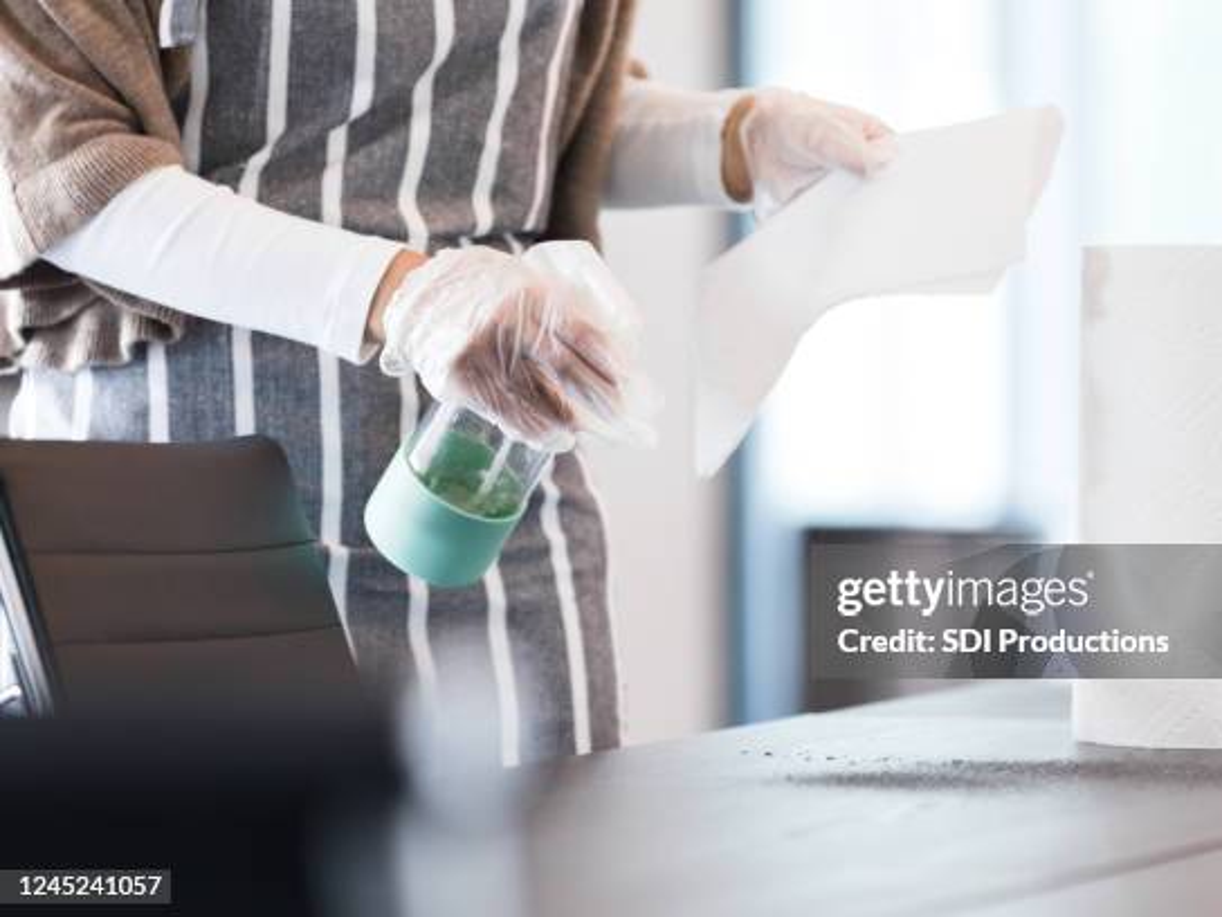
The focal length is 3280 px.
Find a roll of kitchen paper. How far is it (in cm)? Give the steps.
Position in the image: (1218, 455)
Opposite edges: (1214, 747), (1218, 248)
Size in the image = sqrt((1218 - 1214)^2 + (747 - 248)^2) = 499 px
Actual size ≈ 29.2 cm
Distance = focal length * actual size / size in the image = 3280 * 29.2 / 499 = 191.9 cm
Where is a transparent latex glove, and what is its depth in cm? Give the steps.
Position in the image: (506, 344)
Opposite edges: (398, 291), (621, 405)
Size in the image = sqrt((621 - 398)^2 + (405 - 291)^2) = 250 px
Actual size ≈ 16.0 cm
Distance = focal length * actual size / size in the image = 3280 * 16.0 / 250 = 209.9 cm
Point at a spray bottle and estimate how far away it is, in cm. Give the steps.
Position in the image: (486, 459)
Opposite edges: (400, 567), (621, 288)
Size in the image = sqrt((621 - 400)^2 + (567 - 288)^2) = 356 px
Actual size ≈ 22.0 cm
Distance = focal length * actual size / size in the image = 3280 * 22.0 / 356 = 202.7 cm
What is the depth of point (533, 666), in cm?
240.1
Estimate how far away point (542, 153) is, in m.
2.455
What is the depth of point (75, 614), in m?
1.954
